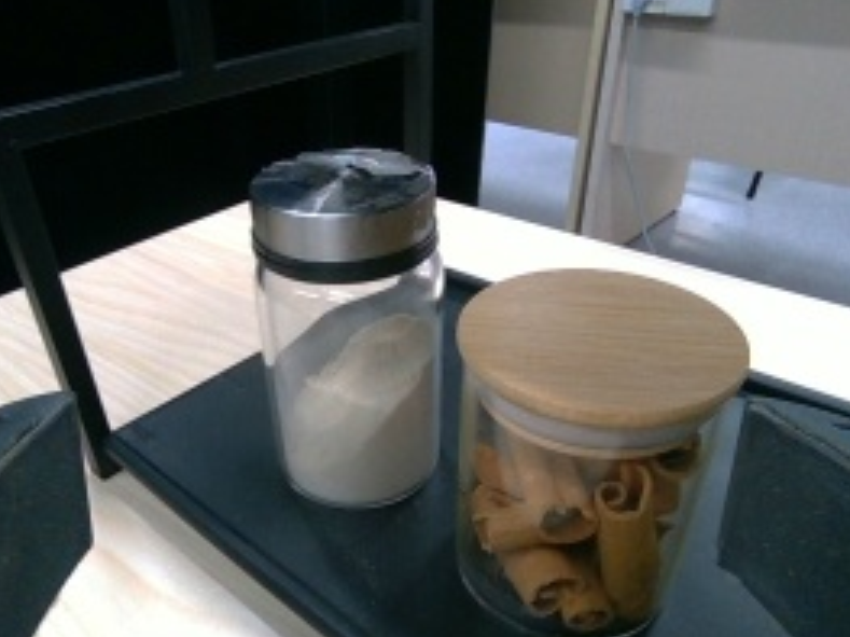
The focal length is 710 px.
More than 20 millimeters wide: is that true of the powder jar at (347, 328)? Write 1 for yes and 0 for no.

1

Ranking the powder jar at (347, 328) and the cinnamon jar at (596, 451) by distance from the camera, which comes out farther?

the powder jar

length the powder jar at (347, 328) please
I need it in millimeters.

111 millimeters

